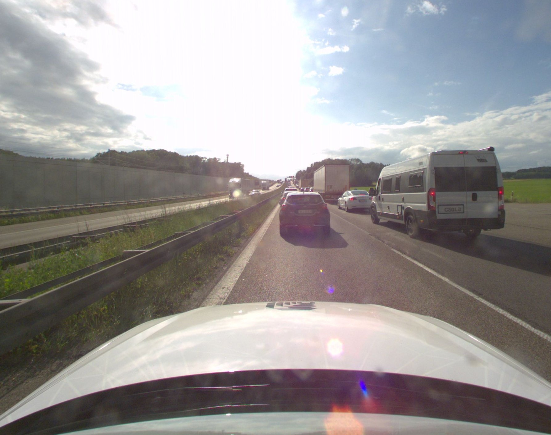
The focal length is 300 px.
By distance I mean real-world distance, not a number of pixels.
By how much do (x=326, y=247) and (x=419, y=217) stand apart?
9.17 feet

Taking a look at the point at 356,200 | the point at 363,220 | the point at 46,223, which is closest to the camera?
the point at 363,220

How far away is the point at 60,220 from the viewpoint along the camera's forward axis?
22542mm

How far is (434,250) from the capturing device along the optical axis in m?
7.10

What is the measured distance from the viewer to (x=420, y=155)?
8.34m

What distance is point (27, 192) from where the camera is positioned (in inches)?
1147

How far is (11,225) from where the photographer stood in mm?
20429

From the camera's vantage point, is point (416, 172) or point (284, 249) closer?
point (284, 249)

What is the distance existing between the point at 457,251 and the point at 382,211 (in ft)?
16.7

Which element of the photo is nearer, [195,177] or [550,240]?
[550,240]

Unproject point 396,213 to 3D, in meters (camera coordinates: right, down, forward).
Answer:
(4.17, -0.13, 10.17)

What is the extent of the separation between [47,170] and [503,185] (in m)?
37.9

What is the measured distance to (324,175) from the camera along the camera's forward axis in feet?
99.0

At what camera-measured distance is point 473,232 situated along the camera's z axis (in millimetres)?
8861

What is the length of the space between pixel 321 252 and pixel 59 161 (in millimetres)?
35943

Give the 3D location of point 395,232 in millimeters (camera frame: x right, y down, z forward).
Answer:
(4131, 508, 10170)

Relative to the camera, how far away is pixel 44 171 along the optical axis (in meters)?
30.9

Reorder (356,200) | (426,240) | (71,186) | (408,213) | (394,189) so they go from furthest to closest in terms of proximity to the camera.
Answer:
(71,186) > (356,200) > (394,189) > (408,213) > (426,240)

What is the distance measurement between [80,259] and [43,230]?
13.4 metres

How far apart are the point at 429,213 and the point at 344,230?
359 cm

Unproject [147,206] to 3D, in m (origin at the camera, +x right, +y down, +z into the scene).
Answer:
(-16.34, -1.54, 39.05)

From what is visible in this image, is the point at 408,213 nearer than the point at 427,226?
No

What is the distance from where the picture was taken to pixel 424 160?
814cm
